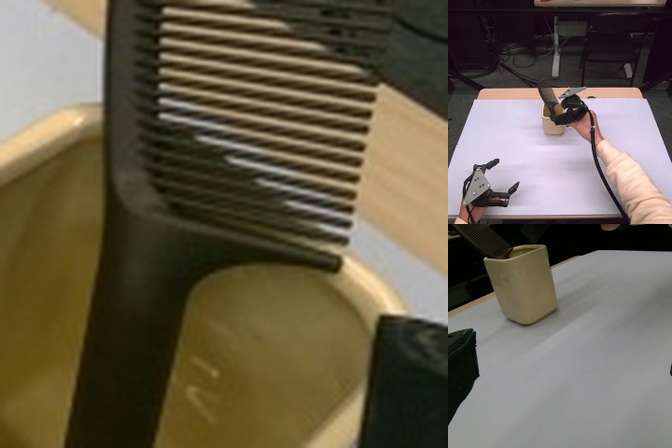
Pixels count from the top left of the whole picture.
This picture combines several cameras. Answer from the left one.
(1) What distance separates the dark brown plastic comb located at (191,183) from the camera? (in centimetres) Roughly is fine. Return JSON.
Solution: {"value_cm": 15}
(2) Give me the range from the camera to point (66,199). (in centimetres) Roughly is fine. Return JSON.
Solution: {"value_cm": 18}
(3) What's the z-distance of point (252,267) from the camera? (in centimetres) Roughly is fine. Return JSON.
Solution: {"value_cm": 17}
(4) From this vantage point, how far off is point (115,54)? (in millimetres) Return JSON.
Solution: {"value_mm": 133}
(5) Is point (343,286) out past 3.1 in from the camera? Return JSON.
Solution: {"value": true}
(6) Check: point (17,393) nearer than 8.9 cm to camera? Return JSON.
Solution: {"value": false}
